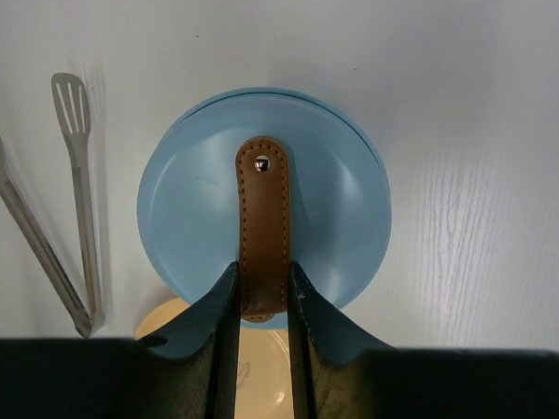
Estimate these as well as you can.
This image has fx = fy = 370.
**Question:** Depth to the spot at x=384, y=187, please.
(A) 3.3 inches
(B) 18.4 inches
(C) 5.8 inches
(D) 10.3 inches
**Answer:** (C)

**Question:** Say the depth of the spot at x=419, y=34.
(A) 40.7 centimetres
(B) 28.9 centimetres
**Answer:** (B)

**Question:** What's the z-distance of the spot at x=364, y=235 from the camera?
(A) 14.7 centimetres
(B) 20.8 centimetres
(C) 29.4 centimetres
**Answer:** (A)

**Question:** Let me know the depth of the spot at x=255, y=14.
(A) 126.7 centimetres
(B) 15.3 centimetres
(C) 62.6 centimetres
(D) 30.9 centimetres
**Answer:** (D)

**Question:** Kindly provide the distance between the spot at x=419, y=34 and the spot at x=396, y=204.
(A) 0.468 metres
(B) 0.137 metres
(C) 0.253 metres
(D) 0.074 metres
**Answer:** (B)

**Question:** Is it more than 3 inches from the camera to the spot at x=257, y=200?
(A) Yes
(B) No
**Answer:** (A)

